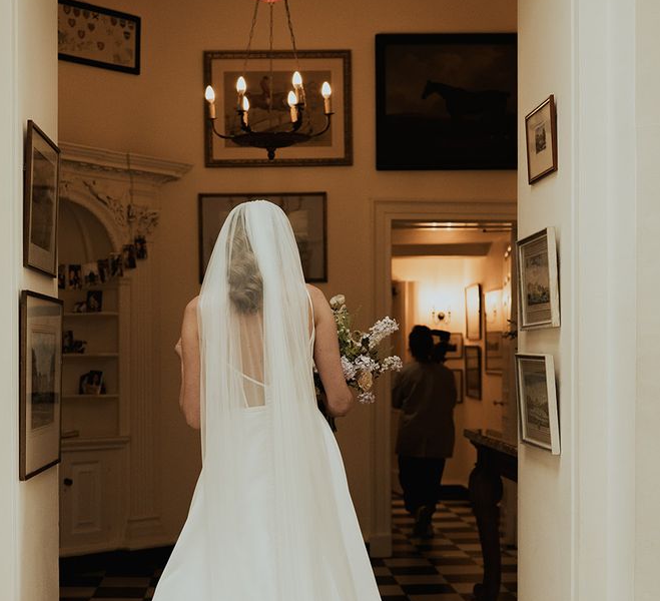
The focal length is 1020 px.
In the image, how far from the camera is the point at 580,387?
3.68 m

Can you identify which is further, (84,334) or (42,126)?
(84,334)

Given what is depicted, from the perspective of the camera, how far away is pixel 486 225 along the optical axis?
911 cm

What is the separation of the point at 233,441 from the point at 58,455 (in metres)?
0.92

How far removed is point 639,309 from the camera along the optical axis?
362cm

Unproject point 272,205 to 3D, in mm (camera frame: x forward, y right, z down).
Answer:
(4196, -235, -390)

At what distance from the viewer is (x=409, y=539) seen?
994 cm

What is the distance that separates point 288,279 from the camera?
410 cm

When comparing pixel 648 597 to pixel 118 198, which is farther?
pixel 118 198

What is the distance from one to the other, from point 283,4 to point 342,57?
0.68 metres

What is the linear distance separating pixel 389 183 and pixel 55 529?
521 cm

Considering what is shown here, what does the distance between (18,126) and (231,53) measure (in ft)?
17.5

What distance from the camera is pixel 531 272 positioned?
418cm

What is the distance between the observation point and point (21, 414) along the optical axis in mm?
3757

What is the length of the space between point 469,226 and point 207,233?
7.83 feet

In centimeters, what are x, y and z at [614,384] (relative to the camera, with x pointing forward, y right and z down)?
(364, 101, 30)

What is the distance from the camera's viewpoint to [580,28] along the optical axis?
3.68m

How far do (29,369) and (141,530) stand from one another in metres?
4.98

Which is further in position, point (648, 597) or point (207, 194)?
point (207, 194)

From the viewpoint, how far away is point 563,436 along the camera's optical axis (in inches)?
151

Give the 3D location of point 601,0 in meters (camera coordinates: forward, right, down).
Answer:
(3.68, 0.98, -1.08)
